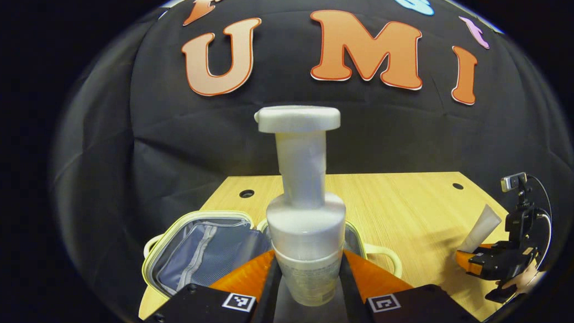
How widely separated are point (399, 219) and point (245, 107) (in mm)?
628

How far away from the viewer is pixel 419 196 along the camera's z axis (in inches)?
18.89

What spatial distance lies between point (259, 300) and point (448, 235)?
21.14 inches

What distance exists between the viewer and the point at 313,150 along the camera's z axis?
7.9 centimetres

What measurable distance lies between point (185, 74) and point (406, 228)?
36.13 inches

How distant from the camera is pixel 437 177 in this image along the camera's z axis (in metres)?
0.562

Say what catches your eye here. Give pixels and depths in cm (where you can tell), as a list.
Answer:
- white pump bottle (303, 220): 8.4 cm
- wooden table (400, 209): 43.8 cm
- open yellow suitcase (201, 248): 33.0 cm
- tube (480, 228)

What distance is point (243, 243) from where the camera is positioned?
31.9 centimetres

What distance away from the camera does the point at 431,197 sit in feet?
1.504

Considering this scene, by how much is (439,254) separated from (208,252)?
560mm

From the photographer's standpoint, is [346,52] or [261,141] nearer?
[346,52]

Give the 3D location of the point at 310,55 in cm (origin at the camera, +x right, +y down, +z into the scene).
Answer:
(5.7, -37.0, 44.4)

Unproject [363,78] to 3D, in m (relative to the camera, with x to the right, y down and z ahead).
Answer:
(0.227, -0.304, 0.463)

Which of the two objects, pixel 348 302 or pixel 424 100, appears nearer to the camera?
pixel 348 302

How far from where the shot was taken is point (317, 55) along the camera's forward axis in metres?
0.442

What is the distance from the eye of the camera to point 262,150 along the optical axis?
0.651m

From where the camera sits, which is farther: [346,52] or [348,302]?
[346,52]

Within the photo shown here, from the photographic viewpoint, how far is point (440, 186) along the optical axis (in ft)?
1.649
